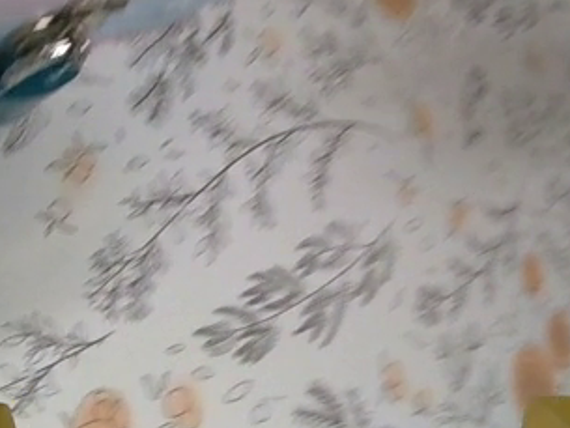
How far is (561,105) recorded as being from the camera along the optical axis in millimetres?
443

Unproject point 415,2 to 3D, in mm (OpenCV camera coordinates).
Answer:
(62, -101, 344)

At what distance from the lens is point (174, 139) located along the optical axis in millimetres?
226

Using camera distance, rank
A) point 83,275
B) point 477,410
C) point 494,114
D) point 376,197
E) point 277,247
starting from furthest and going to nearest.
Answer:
point 494,114 → point 477,410 → point 376,197 → point 277,247 → point 83,275

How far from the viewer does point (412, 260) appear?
303 millimetres

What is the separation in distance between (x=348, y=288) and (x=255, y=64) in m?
0.09

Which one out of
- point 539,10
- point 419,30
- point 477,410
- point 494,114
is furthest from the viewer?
point 539,10

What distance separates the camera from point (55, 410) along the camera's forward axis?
0.18m

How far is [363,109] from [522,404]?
6.18 inches

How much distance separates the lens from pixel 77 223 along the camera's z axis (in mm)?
197

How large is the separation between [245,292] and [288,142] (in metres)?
0.06

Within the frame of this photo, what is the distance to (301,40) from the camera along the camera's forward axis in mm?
279

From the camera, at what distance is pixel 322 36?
288 mm

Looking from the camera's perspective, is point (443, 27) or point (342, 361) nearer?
point (342, 361)

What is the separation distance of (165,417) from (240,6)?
5.61 inches

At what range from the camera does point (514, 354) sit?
346mm

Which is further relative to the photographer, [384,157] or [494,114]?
[494,114]

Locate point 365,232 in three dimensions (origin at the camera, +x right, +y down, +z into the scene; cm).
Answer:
(3.1, 0.7, 28.5)

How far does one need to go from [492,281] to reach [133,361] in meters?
0.20

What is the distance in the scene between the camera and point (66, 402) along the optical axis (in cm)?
18.6

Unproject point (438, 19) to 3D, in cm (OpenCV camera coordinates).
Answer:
(7.6, -9.7, 35.8)

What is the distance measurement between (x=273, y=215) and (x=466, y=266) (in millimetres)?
120

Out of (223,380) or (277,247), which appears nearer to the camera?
(223,380)
